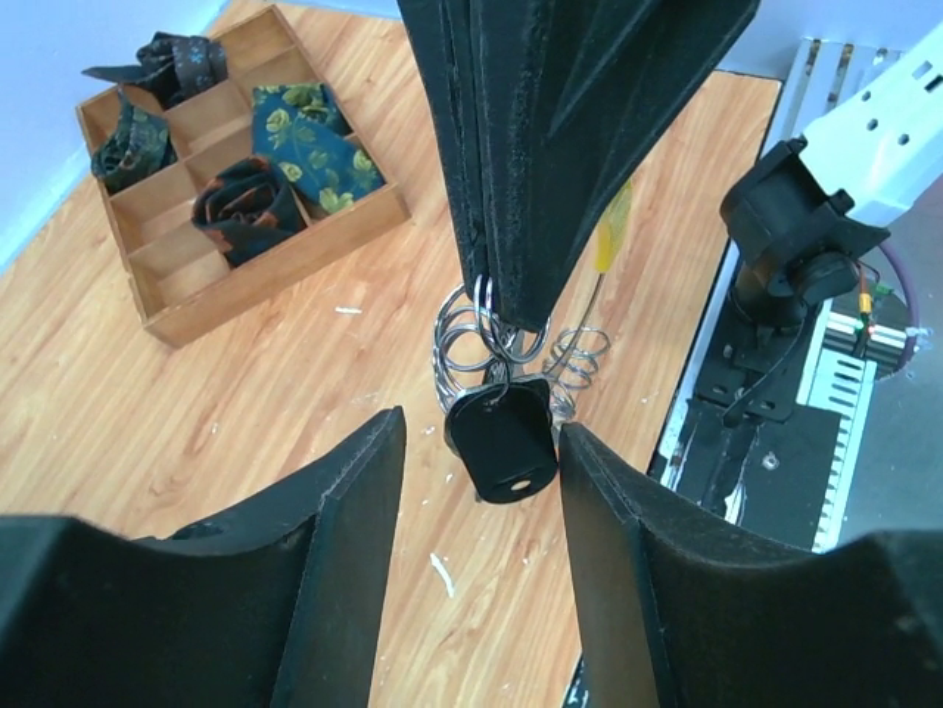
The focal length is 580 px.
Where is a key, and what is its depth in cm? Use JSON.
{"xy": [498, 434], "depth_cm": 12.4}
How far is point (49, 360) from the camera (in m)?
0.57
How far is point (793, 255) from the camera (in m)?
0.34
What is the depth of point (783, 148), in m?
0.34
